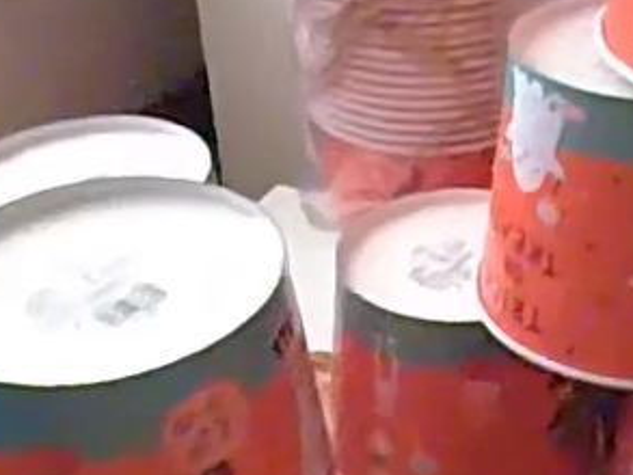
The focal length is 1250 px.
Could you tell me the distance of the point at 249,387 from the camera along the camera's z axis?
0.431 m

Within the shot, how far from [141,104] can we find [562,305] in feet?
2.237

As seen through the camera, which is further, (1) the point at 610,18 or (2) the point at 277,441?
(1) the point at 610,18

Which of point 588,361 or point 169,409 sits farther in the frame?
point 588,361

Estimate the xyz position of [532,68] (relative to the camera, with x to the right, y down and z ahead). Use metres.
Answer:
(0.094, -0.074, 0.542)

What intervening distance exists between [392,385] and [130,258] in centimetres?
21.8

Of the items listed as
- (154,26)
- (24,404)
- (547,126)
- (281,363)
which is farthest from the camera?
(154,26)

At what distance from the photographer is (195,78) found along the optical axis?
1165 millimetres

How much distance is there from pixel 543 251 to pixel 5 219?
23.5 centimetres

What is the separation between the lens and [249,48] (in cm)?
116.7

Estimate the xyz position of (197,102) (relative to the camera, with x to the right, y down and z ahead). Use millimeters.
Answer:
(-111, -126, 1175)

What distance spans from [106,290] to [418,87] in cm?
34.6

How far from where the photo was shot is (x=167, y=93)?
1165 mm

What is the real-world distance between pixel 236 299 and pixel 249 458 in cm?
5.6

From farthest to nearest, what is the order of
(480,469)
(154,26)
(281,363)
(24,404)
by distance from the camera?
(154,26), (480,469), (281,363), (24,404)

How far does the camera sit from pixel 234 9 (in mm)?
1144

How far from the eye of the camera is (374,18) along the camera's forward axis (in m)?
0.735

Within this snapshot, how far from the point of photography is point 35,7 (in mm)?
1084

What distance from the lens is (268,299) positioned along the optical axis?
0.438 m

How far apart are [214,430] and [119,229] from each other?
104 millimetres

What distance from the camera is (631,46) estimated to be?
522 mm

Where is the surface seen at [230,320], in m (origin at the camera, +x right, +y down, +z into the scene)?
(-0.029, 0.028, 0.428)

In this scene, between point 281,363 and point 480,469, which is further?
point 480,469
